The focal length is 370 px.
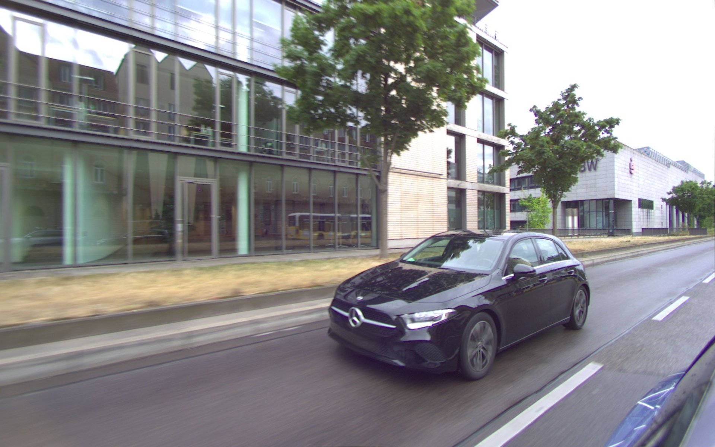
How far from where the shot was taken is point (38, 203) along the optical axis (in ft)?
46.9

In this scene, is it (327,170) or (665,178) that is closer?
(327,170)

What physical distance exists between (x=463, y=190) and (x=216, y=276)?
838 inches

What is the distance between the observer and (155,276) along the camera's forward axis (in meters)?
7.74

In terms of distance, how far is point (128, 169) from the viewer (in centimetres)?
1457

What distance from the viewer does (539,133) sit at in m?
20.6

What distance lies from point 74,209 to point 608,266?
17.6 metres

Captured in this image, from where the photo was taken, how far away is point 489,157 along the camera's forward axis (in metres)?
28.9

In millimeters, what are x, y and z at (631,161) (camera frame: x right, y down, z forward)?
(39936, -7931, 52903)

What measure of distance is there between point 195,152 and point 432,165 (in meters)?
14.2

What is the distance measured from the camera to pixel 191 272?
8.23m

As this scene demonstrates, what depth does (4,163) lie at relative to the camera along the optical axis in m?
10.7

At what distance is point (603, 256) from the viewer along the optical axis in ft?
47.4

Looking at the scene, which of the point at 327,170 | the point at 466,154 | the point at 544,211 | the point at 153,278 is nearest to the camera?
the point at 153,278

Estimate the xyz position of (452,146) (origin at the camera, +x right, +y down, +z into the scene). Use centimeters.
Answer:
(735, -514, 2733)

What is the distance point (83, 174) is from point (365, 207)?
14.0m

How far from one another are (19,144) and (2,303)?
9187 mm

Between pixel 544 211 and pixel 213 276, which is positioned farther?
pixel 544 211

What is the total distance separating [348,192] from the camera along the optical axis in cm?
2552

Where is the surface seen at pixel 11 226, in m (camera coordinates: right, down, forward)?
(-12.00, 0.23, 13.01)

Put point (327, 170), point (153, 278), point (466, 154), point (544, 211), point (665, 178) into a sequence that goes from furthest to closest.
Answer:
1. point (665, 178)
2. point (544, 211)
3. point (466, 154)
4. point (327, 170)
5. point (153, 278)

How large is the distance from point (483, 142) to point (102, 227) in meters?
24.6

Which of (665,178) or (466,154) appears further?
(665,178)
